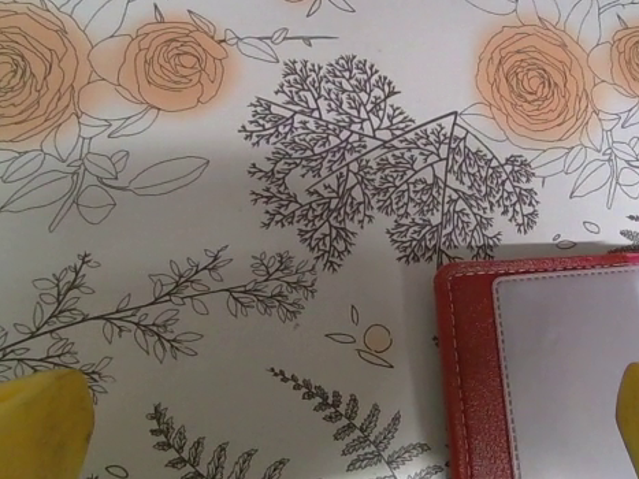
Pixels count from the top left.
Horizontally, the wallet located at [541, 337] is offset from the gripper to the right.
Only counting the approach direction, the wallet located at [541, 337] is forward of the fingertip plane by 4.2 cm.
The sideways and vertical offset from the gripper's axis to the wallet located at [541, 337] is 5.1 cm to the right and 2.4 cm down.
